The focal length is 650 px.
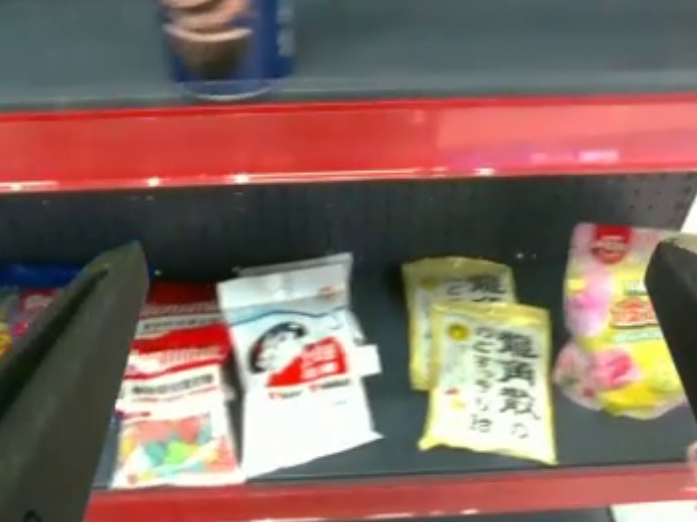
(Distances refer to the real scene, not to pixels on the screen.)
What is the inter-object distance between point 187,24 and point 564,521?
0.960 metres

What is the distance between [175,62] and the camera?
332 millimetres

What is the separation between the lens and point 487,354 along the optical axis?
28.39 inches

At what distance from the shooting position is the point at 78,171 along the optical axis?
34.2 centimetres

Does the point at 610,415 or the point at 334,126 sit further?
the point at 610,415

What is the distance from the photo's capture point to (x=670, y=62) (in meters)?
0.366

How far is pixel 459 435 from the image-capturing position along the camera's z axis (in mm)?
653

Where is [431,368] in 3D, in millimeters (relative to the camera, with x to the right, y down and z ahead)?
(92, 120, 716)

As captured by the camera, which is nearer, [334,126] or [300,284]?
[334,126]

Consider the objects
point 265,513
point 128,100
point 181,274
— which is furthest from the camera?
point 181,274

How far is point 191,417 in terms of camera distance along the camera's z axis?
0.657 meters

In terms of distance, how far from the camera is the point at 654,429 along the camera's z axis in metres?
0.695

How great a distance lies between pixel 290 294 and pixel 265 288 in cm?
3.0

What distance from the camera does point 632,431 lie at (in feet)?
2.268

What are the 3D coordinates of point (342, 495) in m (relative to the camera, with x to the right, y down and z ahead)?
(-0.007, 0.233, 0.632)

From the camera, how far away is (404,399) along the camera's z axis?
697 mm

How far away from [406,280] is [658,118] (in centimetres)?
48.0

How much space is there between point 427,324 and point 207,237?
0.291m

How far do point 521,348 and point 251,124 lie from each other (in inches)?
19.64

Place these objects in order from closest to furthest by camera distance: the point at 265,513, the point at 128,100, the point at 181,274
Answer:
the point at 128,100 < the point at 265,513 < the point at 181,274

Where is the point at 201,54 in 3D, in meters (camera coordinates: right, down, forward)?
(-0.072, -0.101, 0.320)

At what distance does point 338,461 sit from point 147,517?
0.643ft

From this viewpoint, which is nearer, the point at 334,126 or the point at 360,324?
the point at 334,126
